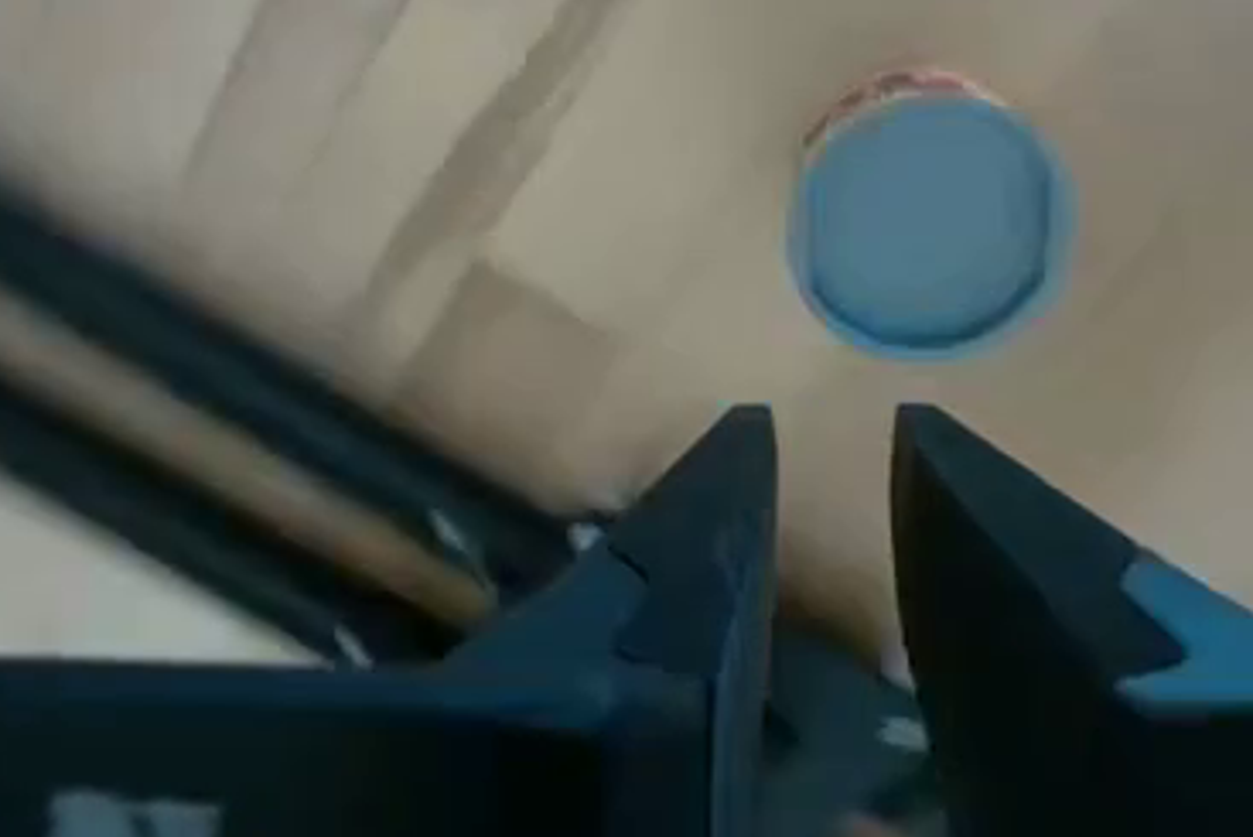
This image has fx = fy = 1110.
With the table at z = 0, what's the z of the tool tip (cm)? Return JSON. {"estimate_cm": 18.0}
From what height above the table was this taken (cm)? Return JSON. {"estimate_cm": 27.5}
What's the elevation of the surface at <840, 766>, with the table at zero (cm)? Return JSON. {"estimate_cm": 2.5}
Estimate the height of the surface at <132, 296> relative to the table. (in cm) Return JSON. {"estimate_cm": 0.0}
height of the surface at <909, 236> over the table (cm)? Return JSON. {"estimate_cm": 3.0}
